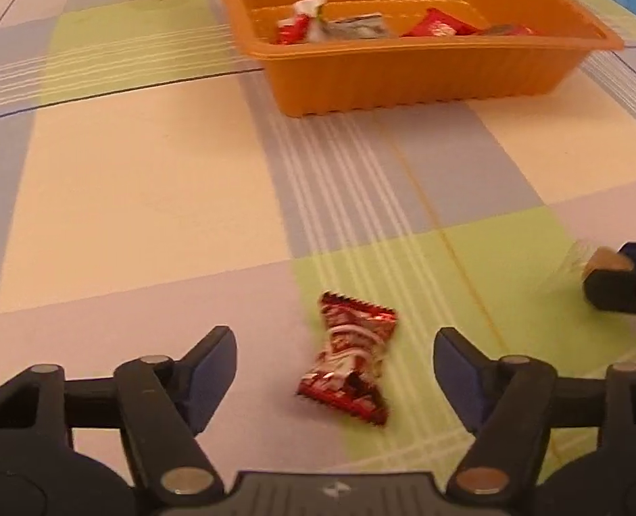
When the red-wrapped candy @ column 349, row 358 and the point at column 382, row 44 are compared by camera distance, the farther is the point at column 382, row 44.
Comparing the table @ column 132, row 164 with the point at column 561, row 273, the object at greater depth is the table @ column 132, row 164.
By my estimate, the point at column 125, row 257 is 9in from the camera.
In the depth comparison of the point at column 449, row 46 and the point at column 203, row 289, the closer one is the point at column 203, row 289.
In camera coordinates, the point at column 476, row 269 has a depth of 9in.
The camera depth at the point at column 71, row 211 is 10in.
The distance of the point at column 449, row 46 from the red-wrapped candy @ column 349, row 358 is about 7in.
